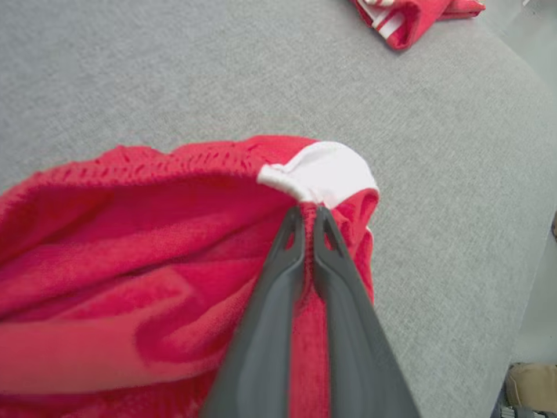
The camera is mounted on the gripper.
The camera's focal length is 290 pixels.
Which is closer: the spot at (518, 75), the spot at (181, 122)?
spot at (181, 122)
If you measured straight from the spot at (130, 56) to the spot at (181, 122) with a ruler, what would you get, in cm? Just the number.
5.3
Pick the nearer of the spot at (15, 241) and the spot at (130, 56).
spot at (15, 241)
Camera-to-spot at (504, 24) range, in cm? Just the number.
127.8
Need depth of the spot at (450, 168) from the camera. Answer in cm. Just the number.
18.6
